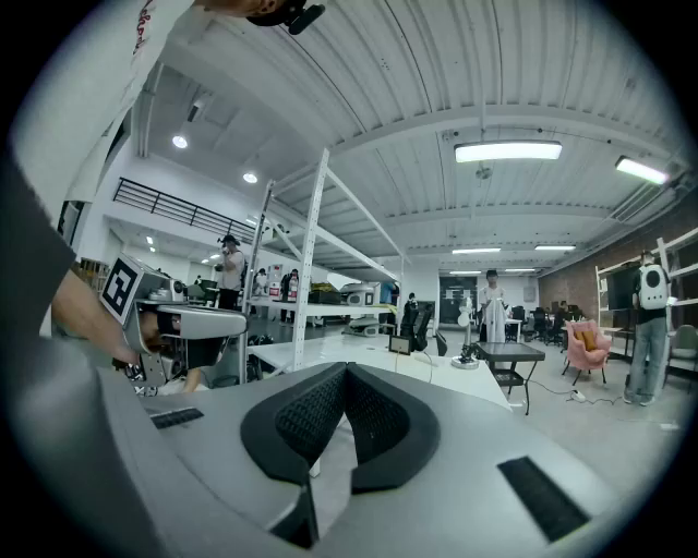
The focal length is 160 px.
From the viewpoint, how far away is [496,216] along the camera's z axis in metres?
2.224

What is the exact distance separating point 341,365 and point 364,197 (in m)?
3.043

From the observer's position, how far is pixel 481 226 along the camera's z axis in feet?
9.714

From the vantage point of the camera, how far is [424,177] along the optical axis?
206.1 cm

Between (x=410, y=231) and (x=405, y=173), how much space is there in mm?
1906

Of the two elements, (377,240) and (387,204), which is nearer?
(377,240)

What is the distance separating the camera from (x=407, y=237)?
4145mm

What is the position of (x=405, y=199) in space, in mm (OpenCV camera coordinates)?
(993, -1400, 2683)

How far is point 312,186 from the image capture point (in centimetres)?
108.5

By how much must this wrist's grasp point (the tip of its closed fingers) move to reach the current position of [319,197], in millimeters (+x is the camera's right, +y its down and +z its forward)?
(-160, -498, 738)

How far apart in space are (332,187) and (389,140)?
95.9 cm

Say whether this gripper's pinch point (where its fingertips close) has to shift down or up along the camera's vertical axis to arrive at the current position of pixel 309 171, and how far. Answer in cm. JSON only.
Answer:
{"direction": "up", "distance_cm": 78.3}

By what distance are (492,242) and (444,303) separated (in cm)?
236.5

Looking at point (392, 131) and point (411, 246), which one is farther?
point (411, 246)

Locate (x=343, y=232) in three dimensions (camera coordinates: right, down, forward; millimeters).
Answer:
(-73, -533, 1865)

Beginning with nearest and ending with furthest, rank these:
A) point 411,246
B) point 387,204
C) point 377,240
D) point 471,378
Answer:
point 471,378, point 377,240, point 387,204, point 411,246

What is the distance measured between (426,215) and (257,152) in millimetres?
3096

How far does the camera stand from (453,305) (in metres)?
4.751

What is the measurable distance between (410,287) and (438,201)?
303.5cm

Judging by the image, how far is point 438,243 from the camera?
167.84 inches

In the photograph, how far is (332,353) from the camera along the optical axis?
91.1 cm

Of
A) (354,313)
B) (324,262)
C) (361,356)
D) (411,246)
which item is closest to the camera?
(361,356)

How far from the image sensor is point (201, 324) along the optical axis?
0.133 meters

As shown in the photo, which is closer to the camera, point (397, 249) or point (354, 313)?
point (354, 313)

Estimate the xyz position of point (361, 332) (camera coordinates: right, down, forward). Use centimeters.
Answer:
(15.9, 71.0, 207.9)

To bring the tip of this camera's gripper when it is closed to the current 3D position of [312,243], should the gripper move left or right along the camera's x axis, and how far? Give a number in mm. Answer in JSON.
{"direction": "left", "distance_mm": 179}

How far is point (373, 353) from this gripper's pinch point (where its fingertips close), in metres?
0.950
